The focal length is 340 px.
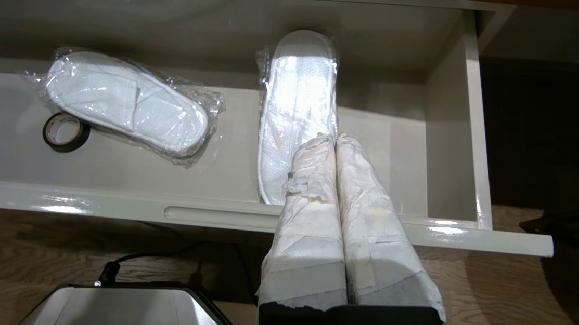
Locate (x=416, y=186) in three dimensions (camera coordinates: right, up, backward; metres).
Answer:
(0.172, -0.032, -0.446)

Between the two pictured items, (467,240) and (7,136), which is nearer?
(467,240)

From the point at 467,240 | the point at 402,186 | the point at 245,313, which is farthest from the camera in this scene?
the point at 245,313

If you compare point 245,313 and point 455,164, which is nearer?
point 455,164

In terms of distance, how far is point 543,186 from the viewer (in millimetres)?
812

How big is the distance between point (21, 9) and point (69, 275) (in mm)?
644

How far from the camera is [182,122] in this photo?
476mm

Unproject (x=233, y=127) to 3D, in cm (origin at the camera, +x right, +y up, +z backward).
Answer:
(-8.3, 5.2, -50.4)

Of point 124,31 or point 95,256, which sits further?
point 95,256

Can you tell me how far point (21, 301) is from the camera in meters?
0.82

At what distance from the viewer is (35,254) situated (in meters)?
0.86

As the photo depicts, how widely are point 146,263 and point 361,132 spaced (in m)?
0.64

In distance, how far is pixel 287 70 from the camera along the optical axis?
43.4 cm

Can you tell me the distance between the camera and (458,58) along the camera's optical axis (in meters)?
0.35

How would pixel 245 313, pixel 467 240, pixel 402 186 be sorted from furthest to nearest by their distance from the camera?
pixel 245 313 → pixel 402 186 → pixel 467 240

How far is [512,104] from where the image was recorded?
2.896 feet

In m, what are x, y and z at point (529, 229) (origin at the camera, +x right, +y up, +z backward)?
(0.575, -0.160, -0.771)

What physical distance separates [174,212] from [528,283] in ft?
2.78

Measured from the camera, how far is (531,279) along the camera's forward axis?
0.76 metres

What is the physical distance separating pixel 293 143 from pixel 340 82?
5.46 inches

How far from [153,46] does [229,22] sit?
156mm

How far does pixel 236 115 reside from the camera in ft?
1.67

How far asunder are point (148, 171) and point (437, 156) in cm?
39.8
